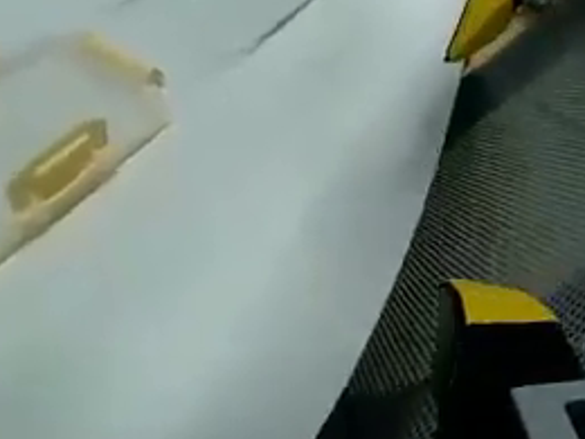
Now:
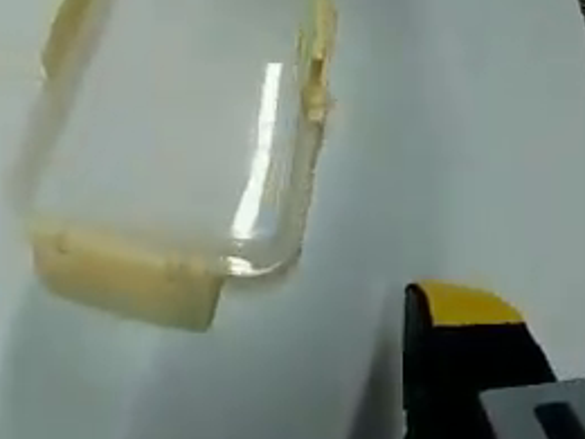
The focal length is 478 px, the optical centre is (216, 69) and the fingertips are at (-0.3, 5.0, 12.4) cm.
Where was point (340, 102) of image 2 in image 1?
[67, 224]
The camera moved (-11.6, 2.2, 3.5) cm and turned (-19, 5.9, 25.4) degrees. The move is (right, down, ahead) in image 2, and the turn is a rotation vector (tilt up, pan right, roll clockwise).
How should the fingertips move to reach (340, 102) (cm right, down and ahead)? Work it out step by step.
In image 1: (67, 224)
Lens distortion: noticeable, but triangulation still works here
With the camera's turn undone = (67, 224) rotated by (19, -5.9, -25.4) degrees = (70, 124)
Shift in x = 70 − 340 = -270 px
Pixels from centre = 70 − 216 = -146 px
Depth = (focal length × move right − pixels from centre × move ahead) ÷ shift = (478 × (-11.6) − (-146) × 3.5) ÷ (-270) = (-5544.8 − (-511)) ÷ (-270) = -5033.8 ÷ (-270) = 18.6 cm
Right of the camera ≈ 5.0 cm
Down from the camera ≈ 1.3 cm
Offset = (right, down, depth) − fingertips = (5.0, 1.3, 18.6) − (-0.3, 5.0, 12.4) = (5.3, -3.7, 6.2) cm
Between the fingers? no
